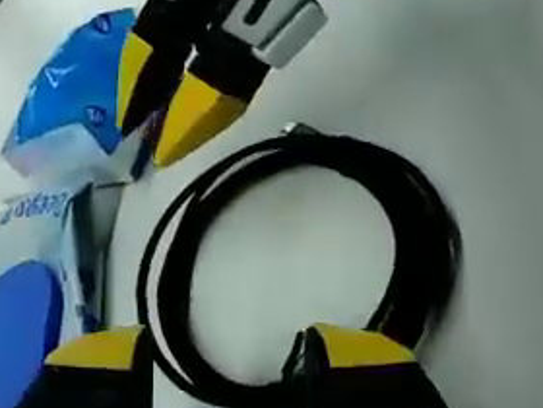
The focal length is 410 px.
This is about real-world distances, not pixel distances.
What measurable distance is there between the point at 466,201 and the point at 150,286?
0.504 feet

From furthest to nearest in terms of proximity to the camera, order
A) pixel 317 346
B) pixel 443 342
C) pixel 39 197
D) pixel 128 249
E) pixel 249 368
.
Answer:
pixel 39 197
pixel 128 249
pixel 249 368
pixel 443 342
pixel 317 346

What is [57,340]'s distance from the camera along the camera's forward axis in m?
0.196

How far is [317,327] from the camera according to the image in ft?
0.372

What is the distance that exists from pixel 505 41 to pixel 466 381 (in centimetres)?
16.9

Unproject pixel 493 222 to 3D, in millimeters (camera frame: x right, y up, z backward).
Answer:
(89, -10, -148)

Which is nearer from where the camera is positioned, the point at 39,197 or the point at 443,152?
the point at 443,152

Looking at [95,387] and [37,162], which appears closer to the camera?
[95,387]

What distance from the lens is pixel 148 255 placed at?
18.0cm

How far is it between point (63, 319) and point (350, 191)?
166 mm

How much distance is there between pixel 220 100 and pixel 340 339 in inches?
3.95

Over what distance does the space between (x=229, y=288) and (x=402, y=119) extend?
0.113 metres

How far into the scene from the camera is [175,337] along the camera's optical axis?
0.166 m

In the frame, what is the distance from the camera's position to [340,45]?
23.4 cm

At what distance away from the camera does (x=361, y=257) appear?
0.541 feet

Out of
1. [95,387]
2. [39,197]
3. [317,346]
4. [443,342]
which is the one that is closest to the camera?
[95,387]

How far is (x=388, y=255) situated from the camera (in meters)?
0.160

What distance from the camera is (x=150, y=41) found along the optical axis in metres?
0.172

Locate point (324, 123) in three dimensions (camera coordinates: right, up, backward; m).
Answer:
(0.028, 0.041, -0.208)

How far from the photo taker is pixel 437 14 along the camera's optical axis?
0.703 feet

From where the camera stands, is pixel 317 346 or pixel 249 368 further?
pixel 249 368

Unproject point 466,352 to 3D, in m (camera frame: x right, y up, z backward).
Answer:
(0.070, -0.055, -0.130)

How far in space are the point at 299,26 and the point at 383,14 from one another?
0.378 feet
